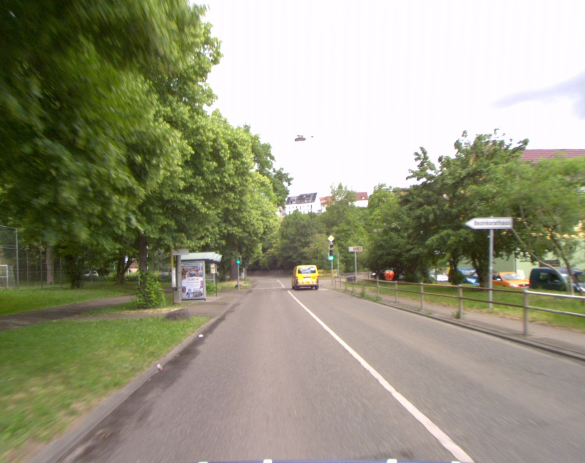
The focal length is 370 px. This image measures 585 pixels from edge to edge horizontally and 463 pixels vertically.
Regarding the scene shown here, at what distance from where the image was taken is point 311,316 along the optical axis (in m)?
12.3

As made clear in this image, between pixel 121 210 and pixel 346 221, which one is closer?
pixel 121 210

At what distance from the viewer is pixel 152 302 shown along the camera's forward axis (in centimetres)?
1463

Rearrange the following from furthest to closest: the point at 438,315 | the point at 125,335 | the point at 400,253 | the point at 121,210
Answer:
the point at 400,253
the point at 438,315
the point at 125,335
the point at 121,210

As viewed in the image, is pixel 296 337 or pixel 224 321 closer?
pixel 296 337

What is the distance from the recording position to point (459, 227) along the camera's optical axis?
18.3 metres

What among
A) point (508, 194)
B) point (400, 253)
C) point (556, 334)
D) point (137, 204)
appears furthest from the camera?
point (400, 253)

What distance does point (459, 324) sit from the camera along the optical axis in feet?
31.3

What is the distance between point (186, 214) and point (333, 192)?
57.8m

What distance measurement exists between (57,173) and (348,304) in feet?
44.1

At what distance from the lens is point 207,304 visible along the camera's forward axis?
727 inches

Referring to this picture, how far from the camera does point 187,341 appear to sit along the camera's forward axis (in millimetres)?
8506

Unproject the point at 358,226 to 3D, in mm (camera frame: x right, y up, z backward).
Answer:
(10999, 612, -64491)

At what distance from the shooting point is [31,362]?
597 centimetres

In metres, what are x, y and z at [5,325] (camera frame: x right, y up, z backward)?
(-9.58, -3.09, -11.33)

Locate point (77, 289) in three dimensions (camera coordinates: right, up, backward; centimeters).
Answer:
(-1513, -405, -2445)

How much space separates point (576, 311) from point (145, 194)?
1126 centimetres

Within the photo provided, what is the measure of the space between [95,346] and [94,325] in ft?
13.2

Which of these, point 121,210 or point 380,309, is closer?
point 121,210

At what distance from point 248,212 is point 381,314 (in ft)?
49.2

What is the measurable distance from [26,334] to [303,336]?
25.0ft

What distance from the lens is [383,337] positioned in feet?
27.5

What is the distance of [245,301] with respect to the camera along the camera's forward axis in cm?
2158
